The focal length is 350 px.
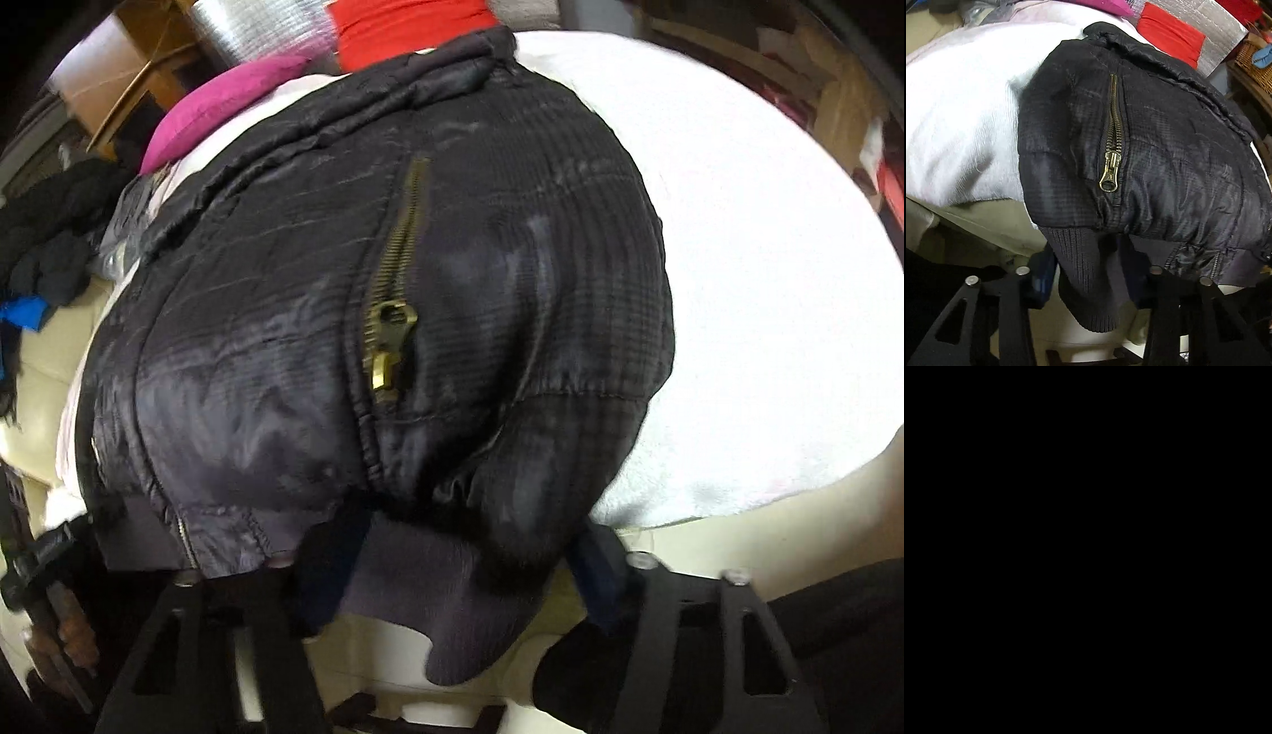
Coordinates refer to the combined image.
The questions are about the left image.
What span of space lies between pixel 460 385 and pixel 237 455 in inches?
3.90

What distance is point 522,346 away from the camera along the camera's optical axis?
3.80 inches

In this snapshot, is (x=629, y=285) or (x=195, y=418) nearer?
(x=629, y=285)

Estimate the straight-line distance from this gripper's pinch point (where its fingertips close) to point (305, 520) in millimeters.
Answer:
70

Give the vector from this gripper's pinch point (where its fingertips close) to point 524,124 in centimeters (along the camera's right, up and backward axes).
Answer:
(3.2, 17.2, -0.2)

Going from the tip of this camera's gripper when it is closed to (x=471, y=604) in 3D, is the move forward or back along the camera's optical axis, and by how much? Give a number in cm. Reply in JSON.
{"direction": "back", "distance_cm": 3.2}

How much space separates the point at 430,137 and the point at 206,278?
0.493 feet

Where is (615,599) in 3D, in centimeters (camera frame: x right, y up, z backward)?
(3.6, -4.7, -6.4)

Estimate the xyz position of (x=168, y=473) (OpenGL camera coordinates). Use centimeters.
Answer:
(-16.6, -4.4, -14.5)

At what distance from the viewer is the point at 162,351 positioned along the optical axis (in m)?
0.131

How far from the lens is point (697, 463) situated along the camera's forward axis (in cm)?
12.2

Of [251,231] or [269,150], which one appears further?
[269,150]

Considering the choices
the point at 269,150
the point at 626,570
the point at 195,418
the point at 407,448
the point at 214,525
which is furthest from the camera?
the point at 269,150

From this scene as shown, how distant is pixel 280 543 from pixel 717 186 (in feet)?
0.985

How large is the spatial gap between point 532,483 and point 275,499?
0.108 meters

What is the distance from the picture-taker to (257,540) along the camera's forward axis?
0.501ft

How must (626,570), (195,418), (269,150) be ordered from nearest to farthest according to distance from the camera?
(626,570), (195,418), (269,150)

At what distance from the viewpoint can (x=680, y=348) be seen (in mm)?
124

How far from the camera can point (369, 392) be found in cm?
10.3

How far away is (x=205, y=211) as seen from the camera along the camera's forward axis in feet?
0.790

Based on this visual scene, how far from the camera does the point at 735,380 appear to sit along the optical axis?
0.116 metres

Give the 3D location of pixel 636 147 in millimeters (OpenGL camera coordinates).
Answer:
(106, 149, -146)

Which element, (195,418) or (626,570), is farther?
(195,418)

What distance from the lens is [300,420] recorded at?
0.111 metres

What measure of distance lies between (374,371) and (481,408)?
0.033 metres

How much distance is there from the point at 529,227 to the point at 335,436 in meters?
0.093

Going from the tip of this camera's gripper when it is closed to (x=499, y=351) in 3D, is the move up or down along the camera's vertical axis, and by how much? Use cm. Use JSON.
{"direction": "up", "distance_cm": 4.9}
